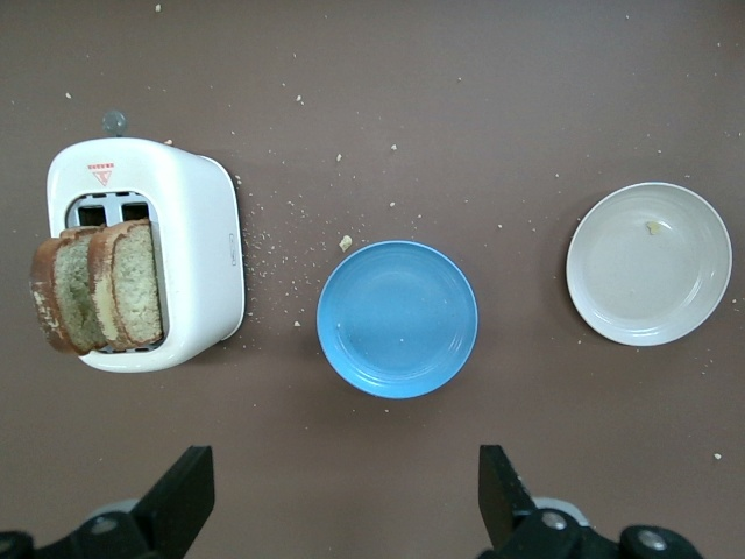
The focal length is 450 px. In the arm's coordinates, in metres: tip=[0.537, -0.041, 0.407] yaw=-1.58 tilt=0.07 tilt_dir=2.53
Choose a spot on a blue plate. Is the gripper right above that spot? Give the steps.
Blue plate: pixel (397, 305)
Where the gripper would land: (381, 286)
Gap right in the picture ≈ 0.019 m
Gap up in the picture ≈ -0.026 m
Picture right, in the arm's axes = (cos(yaw), sin(yaw)) = (cos(-1.58), sin(-1.58)) = (-0.009, -1.000)
Picture up, in the arm's axes = (-sin(yaw), cos(yaw)) = (1.000, -0.009)
Move = gap right * picture right + gap up * picture up = 0.019 * (-0.009, -1.000) + (-0.026) * (1.000, -0.009) = (-0.026, -0.019) m
Goal = tip + move = (0.537, -0.041) + (-0.026, -0.019) = (0.511, -0.060) m
Distance to move = sqrt((-0.026)^2 + (-0.019)^2) = 0.032 m
Lined up (within 0.02 m)? 0.032 >= 0.02, so no
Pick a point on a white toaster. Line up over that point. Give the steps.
White toaster: pixel (110, 181)
Where the gripper would land: (381, 286)
Gap right in the picture ≈ -0.240 m
Gap up in the picture ≈ 0.123 m
Picture right, in the arm's axes = (cos(yaw), sin(yaw)) = (cos(-1.58), sin(-1.58)) = (-0.009, -1.000)
Picture up, in the arm's axes = (-sin(yaw), cos(yaw)) = (1.000, -0.009)
Move = gap right * picture right + gap up * picture up = -0.240 * (-0.009, -1.000) + 0.123 * (1.000, -0.009) = (0.125, 0.239) m
Goal = tip + move = (0.537, -0.041) + (0.125, 0.239) = (0.662, 0.198) m
Distance to move = sqrt(0.125^2 + 0.239^2) = 0.270 m
Already lined up (within 0.02 m)? 0.270 >= 0.02, so no
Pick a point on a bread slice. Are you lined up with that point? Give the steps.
Bread slice: pixel (120, 250)
Where the gripper would land: (381, 286)
Gap right in the picture ≈ -0.205 m
Gap up in the picture ≈ 0.063 m
Picture right, in the arm's axes = (cos(yaw), sin(yaw)) = (cos(-1.58), sin(-1.58)) = (-0.009, -1.000)
Picture up, in the arm's axes = (-sin(yaw), cos(yaw)) = (1.000, -0.009)
Move = gap right * picture right + gap up * picture up = -0.205 * (-0.009, -1.000) + 0.063 * (1.000, -0.009) = (0.065, 0.204) m
Goal = tip + move = (0.537, -0.041) + (0.065, 0.204) = (0.602, 0.163) m
Distance to move = sqrt(0.065^2 + 0.204^2) = 0.214 m
Lined up (within 0.02 m)? 0.214 >= 0.02, so no
